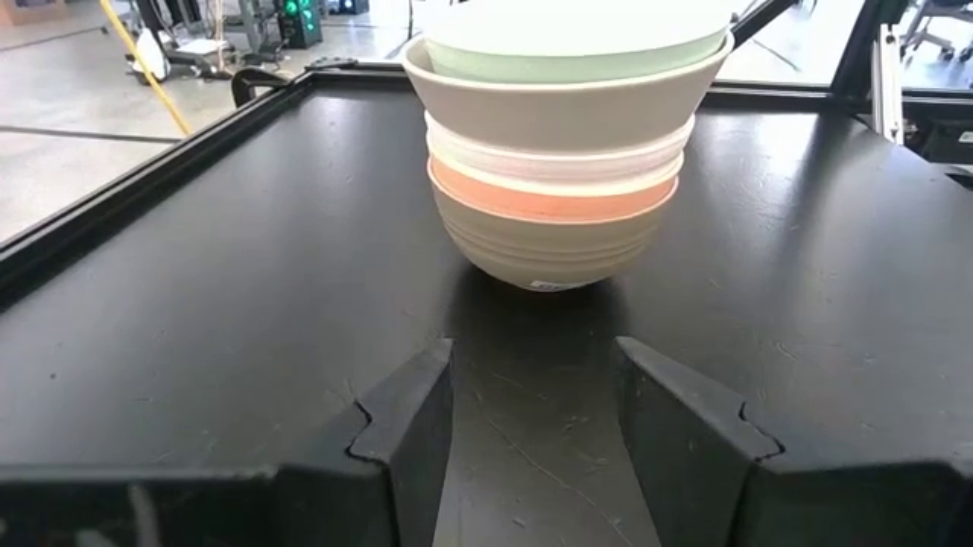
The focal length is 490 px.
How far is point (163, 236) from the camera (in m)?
0.38
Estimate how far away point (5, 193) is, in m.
2.56
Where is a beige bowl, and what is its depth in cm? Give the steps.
Location: (593, 116)
Edges: (418, 95), (704, 93)
Size in pixels = √((704 - 418)² + (95 - 93)²) = 286 px
Real size ≈ 13.0 cm
Depth = focal length · real size / size in pixels = 490 · 13.0 / 286 = 22.3 cm
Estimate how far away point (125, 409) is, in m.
0.24
